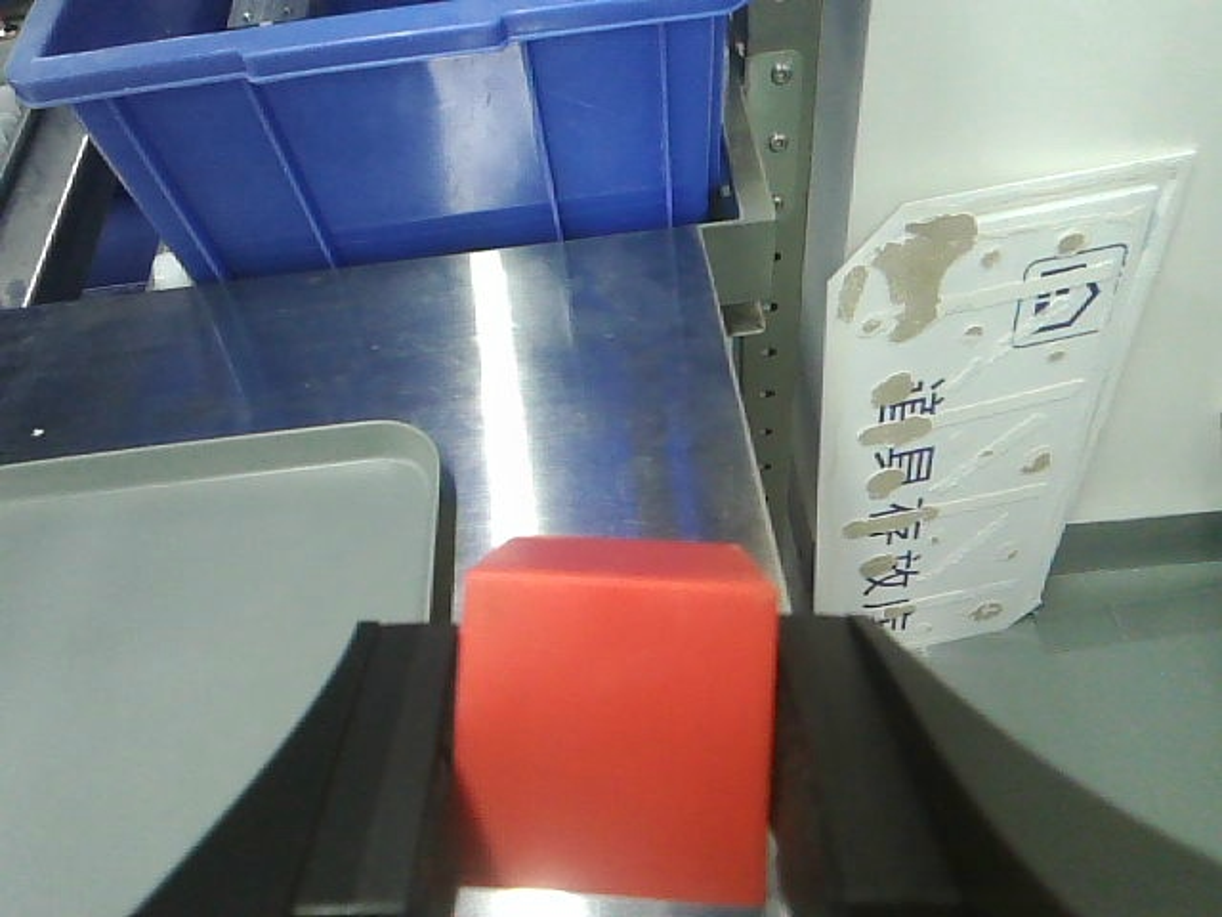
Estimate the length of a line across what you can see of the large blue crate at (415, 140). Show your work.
True size ~ 31.4 cm
Opposite edges: (94, 140), (718, 140)
Size in the image = 718 - 94 = 624 px
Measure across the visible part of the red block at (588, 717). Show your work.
True size ~ 3.2 cm
Opposite edges: (458, 711), (772, 726)
Size in the image = sqrt((772 - 458)**2 + (726 - 711)**2) = 314 px
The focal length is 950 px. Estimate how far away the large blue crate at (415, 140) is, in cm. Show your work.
Distance = focal length * true size / size in the image = 950 * 31.4 / 624 = 47.8 cm
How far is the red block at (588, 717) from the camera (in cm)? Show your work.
Distance = focal length * true size / size in the image = 950 * 3.2 / 314 = 9.7 cm
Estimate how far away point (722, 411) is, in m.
0.431
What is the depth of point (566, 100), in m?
0.478
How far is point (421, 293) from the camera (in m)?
0.514
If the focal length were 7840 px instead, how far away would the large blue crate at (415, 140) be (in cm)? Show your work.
Distance = focal length * true size / size in the image = 7840 * 31.4 / 624 = 394.5 cm
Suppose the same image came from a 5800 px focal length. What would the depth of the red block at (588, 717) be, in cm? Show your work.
Distance = focal length * true size / size in the image = 5800 * 3.2 / 314 = 59.1 cm
